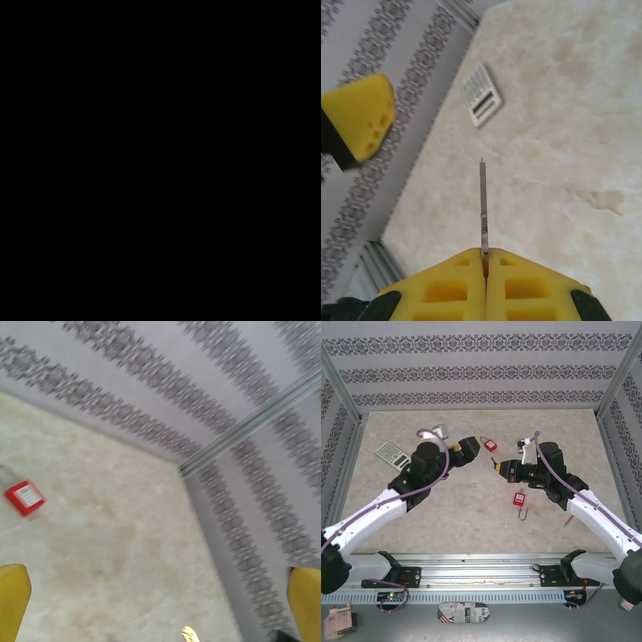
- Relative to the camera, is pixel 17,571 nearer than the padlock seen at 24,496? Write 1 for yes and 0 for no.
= 1
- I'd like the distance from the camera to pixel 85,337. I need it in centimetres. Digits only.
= 46.1
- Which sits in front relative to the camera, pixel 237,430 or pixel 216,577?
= pixel 216,577
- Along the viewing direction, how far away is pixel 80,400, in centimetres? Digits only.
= 56.9
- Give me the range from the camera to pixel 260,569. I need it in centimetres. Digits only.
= 69.8
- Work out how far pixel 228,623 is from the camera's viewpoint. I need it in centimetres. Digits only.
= 62.6
